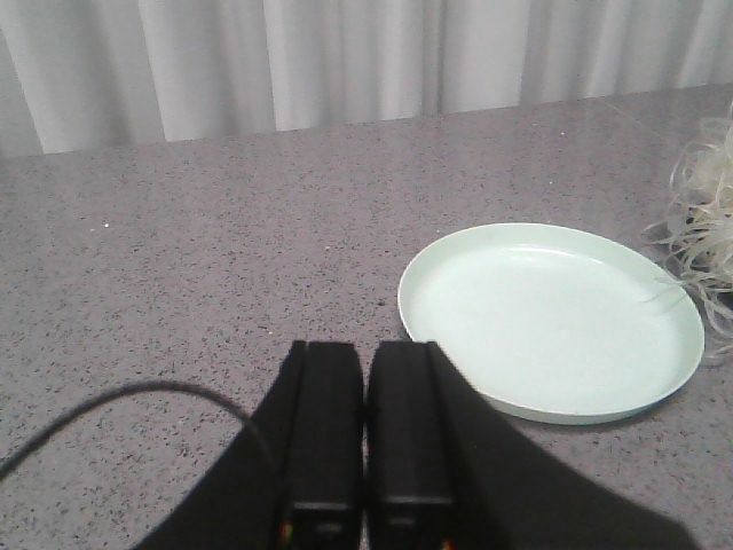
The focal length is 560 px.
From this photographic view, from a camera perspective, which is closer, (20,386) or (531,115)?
(20,386)

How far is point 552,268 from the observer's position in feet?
1.384

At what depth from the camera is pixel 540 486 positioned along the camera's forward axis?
0.068 meters

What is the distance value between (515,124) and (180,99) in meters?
0.393

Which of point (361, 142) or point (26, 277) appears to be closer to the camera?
point (26, 277)

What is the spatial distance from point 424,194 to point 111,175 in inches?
12.69

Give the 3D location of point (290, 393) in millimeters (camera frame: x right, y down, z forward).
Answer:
(-13, 24, 94)

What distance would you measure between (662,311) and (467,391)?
0.332 meters

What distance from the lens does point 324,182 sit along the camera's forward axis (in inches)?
22.05

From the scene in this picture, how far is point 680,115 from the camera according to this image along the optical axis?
2.313 ft

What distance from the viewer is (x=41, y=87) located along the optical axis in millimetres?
595

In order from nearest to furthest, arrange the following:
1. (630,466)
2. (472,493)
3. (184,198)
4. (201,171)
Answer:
(472,493)
(630,466)
(184,198)
(201,171)

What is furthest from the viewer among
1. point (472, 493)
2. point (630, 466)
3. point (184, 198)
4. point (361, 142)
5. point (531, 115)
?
point (531, 115)

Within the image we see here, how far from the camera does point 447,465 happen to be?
0.082m

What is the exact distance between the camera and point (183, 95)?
63.4 centimetres

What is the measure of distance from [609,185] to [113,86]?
54.4 cm

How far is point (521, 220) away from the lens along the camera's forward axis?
493 millimetres

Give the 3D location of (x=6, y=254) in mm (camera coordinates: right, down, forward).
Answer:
(-295, 4, 462)

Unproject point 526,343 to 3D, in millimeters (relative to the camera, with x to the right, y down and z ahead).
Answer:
(101, 59, 357)

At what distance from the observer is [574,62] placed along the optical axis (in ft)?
2.378

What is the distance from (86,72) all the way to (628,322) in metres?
0.583

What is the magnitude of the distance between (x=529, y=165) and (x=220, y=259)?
0.339m
